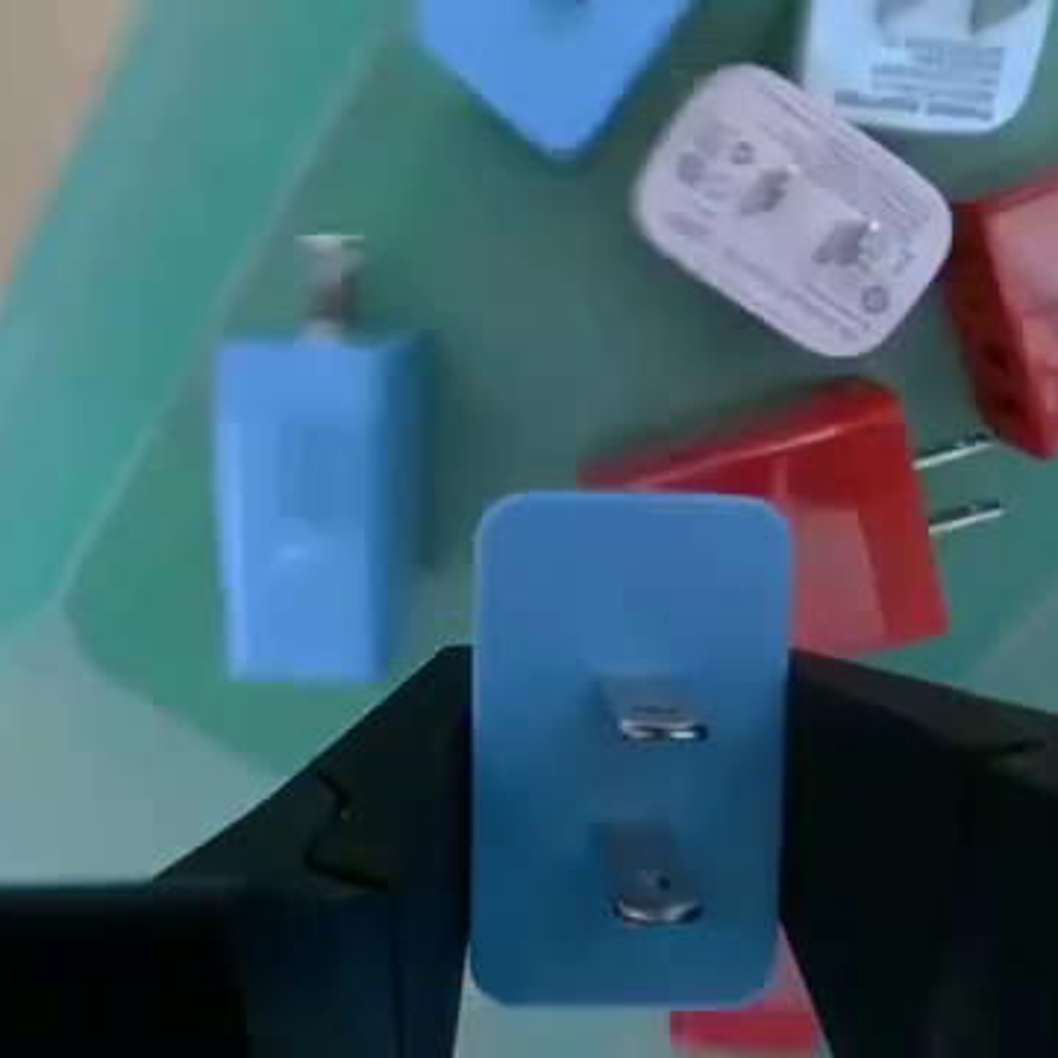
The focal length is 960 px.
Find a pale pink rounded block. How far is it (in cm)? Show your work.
Pixel: (794, 201)
Opposite edges: (669, 127), (921, 295)
Size in pixels = √((921 − 669)² + (295 − 127)²) = 303 px
True size ≈ 4.4 cm
Distance from the camera = focal length × true size ÷ size in pixels = 960 × 4.4 ÷ 303 = 13.9 cm
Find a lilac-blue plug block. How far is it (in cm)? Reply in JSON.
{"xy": [630, 733], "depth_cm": 8.1}
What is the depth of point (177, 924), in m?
0.034
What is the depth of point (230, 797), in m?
0.221
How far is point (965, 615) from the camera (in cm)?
19.6
